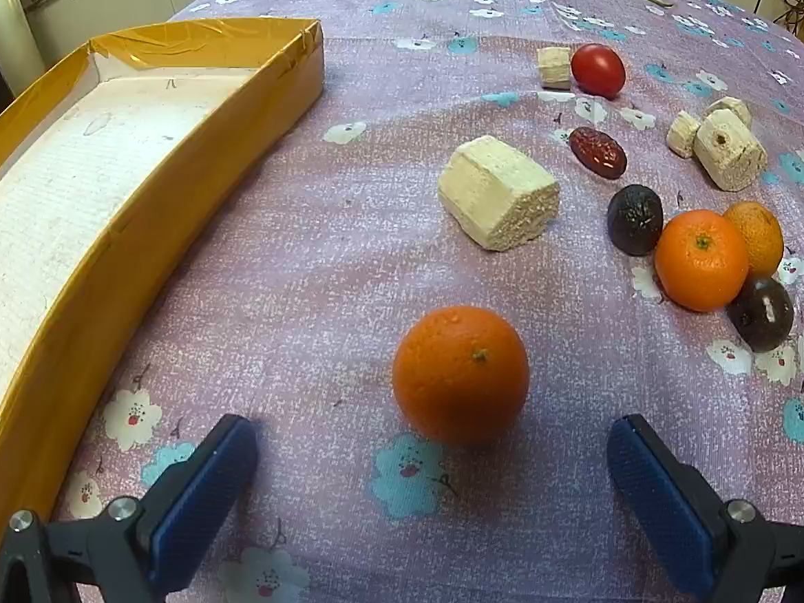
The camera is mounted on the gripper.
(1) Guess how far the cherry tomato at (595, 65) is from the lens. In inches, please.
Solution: I'd say 7.4 in.
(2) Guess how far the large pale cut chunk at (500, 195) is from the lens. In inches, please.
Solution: I'd say 5.0 in.
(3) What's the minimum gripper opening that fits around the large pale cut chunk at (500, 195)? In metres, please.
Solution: Around 0.040 m across.
